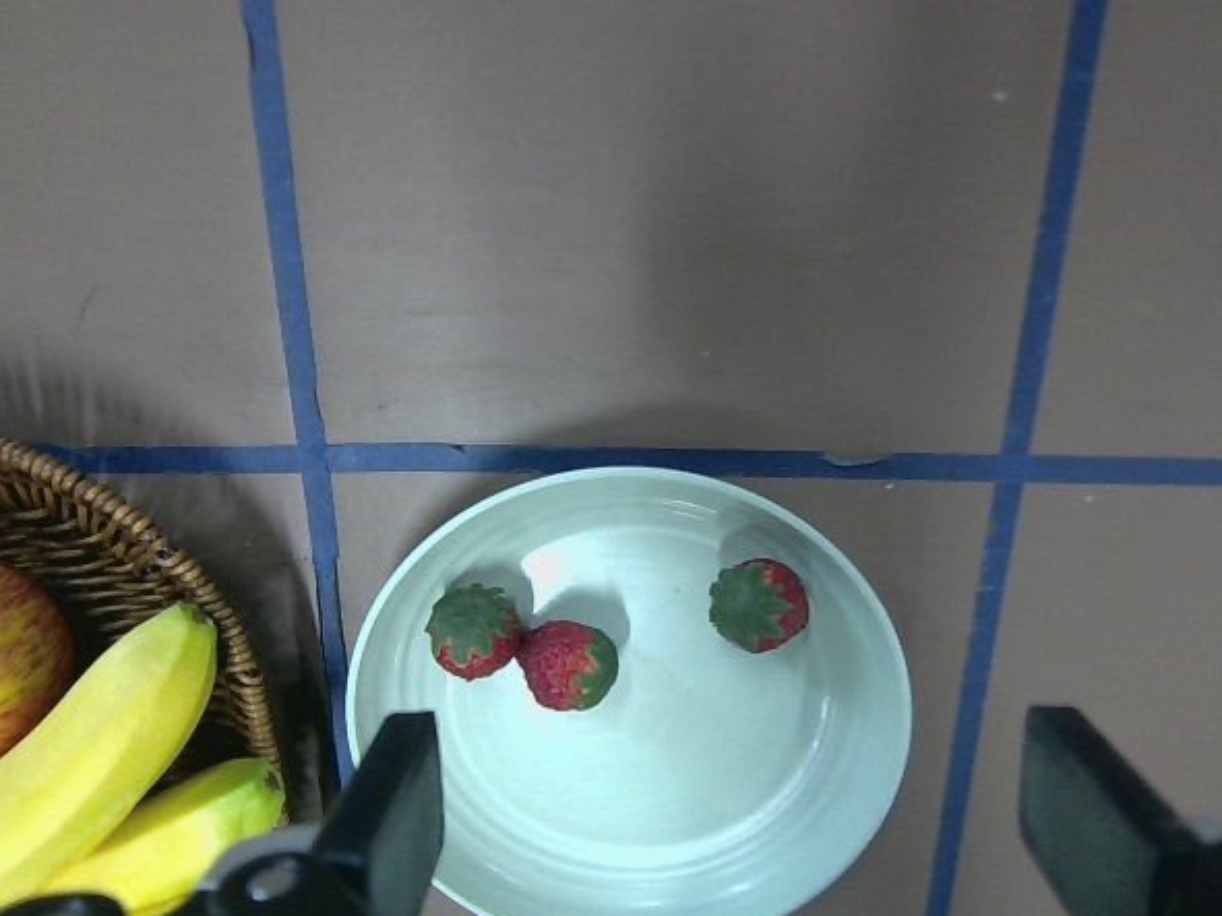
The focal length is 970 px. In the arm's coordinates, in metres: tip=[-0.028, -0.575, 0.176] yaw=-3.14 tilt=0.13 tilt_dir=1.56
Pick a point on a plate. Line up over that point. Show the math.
Plate: pixel (850, 795)
Going straight down, the gripper lands at: (705, 437)
Gap right in the picture: about 0.054 m
Gap up in the picture: about -0.133 m
Picture right, in the arm's axes = (cos(yaw), sin(yaw)) = (cos(-3.14), sin(-3.14)) = (-1.000, -0.002)
Picture up, in the arm's axes = (-sin(yaw), cos(yaw)) = (0.002, -1.000)
Move = gap right * picture right + gap up * picture up = 0.054 * (-1.000, -0.002) + (-0.133) * (0.002, -1.000) = (-0.054, 0.133) m
Target = tip + move = (-0.028, -0.575) + (-0.054, 0.133) = (-0.082, -0.442) m
Distance to move = sqrt((-0.054)^2 + 0.133^2) = 0.144 m
Lined up before the move (within 0.02 m)? 0.144 >= 0.02, so no
